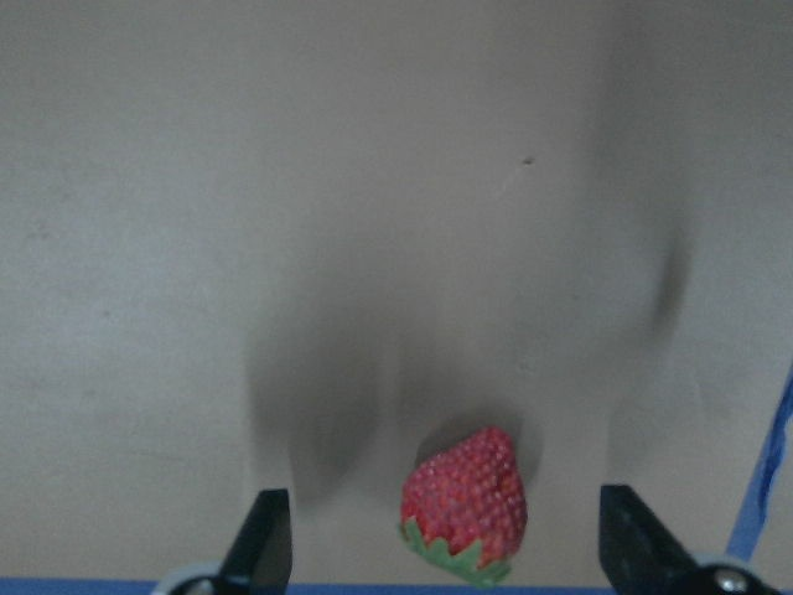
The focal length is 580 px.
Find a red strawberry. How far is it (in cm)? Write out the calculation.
Position in the image: (464, 502)
Opposite edges: (437, 565), (505, 432)
Span in the image = sqrt((505 - 437)^2 + (565 - 432)^2) = 149 px
Actual span: about 3.8 cm
Depth = focal length * actual span / span in the image = 580 * 3.8 / 149 = 14.8 cm
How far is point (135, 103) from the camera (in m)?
0.125
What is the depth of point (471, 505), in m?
0.139
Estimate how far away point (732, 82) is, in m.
0.137
